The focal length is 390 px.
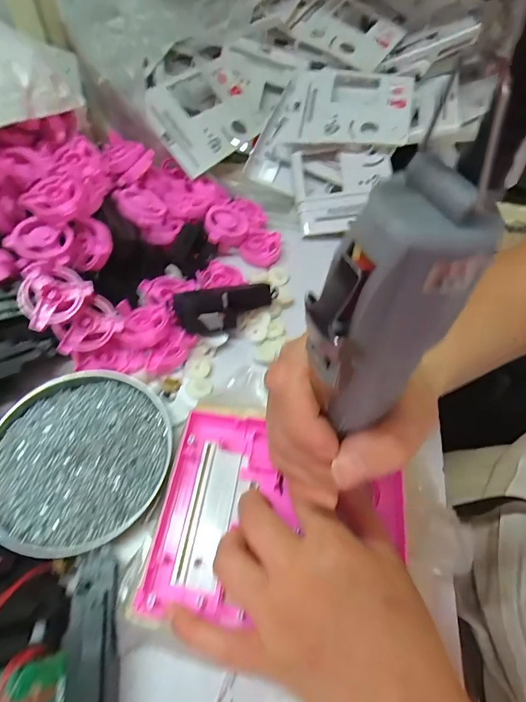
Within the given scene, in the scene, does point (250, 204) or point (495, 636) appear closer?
point (495, 636)

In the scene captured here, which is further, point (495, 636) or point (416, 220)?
point (495, 636)

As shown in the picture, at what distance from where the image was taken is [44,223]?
1.168ft

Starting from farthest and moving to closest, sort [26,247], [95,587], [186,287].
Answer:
1. [186,287]
2. [26,247]
3. [95,587]

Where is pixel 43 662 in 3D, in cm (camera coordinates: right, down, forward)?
(-12.2, 17.3, 21.7)

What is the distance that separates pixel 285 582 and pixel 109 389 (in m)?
0.213

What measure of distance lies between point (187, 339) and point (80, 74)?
315mm

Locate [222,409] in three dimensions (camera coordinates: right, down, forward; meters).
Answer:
(-0.032, 0.047, 0.311)

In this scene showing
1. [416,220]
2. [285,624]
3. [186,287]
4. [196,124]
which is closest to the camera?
[416,220]

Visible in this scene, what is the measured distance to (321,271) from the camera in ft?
1.564

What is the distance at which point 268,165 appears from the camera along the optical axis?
0.508 m

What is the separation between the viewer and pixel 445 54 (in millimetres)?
523

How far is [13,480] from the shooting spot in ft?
0.928

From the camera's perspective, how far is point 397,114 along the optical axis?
0.476m

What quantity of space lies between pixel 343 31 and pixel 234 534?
2.103 ft

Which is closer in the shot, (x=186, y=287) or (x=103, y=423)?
(x=103, y=423)

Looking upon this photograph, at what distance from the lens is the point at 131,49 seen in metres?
0.374

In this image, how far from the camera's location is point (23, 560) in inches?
9.96

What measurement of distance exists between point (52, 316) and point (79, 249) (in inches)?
3.15

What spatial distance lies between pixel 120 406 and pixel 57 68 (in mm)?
337

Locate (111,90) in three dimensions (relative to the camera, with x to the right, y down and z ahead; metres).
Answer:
(-0.163, -0.280, 0.419)

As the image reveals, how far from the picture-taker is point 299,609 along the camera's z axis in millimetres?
198

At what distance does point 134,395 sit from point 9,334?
0.114 metres
